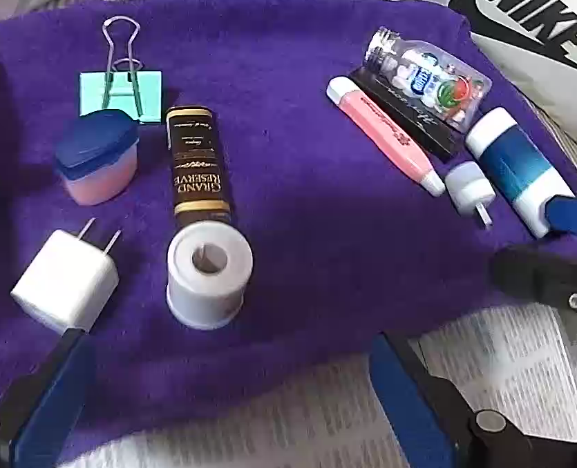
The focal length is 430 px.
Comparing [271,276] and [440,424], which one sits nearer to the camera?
[440,424]

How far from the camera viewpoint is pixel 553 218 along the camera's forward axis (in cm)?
19.8

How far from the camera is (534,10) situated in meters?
0.261

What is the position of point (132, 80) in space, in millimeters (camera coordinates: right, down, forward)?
(-75, -76, 187)

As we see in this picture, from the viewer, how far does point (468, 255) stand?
0.684 ft

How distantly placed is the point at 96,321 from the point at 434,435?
0.125 m

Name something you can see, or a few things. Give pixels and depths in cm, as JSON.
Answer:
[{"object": "green binder clip", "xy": [121, 89], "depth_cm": 18.9}, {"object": "white charger", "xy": [66, 281], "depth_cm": 12.7}, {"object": "purple towel", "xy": [309, 172], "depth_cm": 20.9}, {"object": "grey tape roll", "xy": [210, 275], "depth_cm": 13.9}, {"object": "blue lid", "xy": [96, 158], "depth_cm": 14.7}, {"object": "white Nike bag", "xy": [530, 6], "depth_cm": 26.1}]

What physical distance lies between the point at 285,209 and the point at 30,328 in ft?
0.394

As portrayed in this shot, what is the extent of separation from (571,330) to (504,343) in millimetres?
61

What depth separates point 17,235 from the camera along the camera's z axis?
153mm

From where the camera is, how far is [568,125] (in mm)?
313

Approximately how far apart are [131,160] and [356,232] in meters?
0.107

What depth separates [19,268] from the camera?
0.481 ft

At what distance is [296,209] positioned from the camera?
0.196m

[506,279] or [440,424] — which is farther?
[506,279]

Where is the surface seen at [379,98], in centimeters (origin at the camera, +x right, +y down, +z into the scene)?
(5.5, -8.0, 24.0)

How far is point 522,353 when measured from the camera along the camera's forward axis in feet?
0.631

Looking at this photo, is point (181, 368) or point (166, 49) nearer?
point (181, 368)
